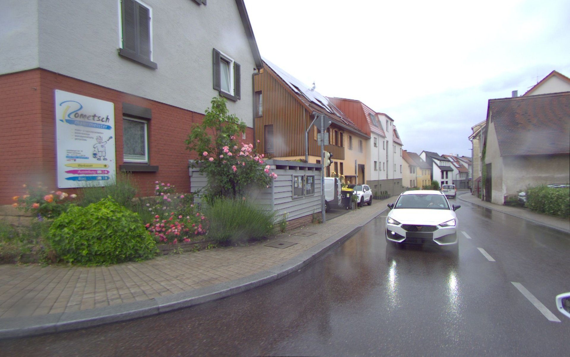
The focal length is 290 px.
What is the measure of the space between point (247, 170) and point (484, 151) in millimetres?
32154

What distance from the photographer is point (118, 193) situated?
6427mm

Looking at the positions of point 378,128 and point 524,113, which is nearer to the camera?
point 524,113

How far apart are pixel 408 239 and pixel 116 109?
806 centimetres

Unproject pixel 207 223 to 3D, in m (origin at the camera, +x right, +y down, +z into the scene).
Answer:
(-1.85, 0.96, 6.77)

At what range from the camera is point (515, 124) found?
25523 millimetres

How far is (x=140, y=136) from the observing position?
8478 mm

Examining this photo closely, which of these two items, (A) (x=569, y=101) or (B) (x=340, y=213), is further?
(A) (x=569, y=101)

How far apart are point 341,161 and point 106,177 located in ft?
74.9

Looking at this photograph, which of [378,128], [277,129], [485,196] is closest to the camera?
[277,129]

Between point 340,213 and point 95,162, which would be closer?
point 95,162

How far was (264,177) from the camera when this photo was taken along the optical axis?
851 centimetres

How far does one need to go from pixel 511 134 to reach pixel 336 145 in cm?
1492

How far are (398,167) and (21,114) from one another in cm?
5314

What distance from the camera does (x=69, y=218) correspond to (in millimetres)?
5056

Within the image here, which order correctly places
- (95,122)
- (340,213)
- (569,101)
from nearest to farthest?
(95,122)
(340,213)
(569,101)

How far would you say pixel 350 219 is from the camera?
12.9 metres

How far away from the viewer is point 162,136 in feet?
28.9

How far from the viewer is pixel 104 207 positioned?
534 centimetres

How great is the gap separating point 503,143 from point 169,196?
27.7 m

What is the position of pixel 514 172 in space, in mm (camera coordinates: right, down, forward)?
(18952, -626, 24412)

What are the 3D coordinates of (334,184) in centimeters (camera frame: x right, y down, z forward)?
(267, 21, 1653)

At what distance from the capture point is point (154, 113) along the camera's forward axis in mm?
8529
